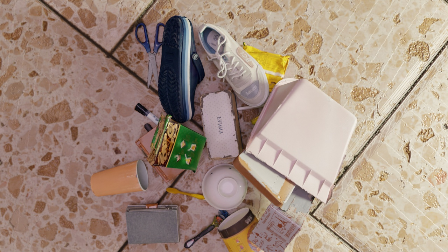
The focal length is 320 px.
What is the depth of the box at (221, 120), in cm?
79.9
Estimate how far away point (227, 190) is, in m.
0.76
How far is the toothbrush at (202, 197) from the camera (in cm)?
82.6
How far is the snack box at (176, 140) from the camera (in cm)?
73.8
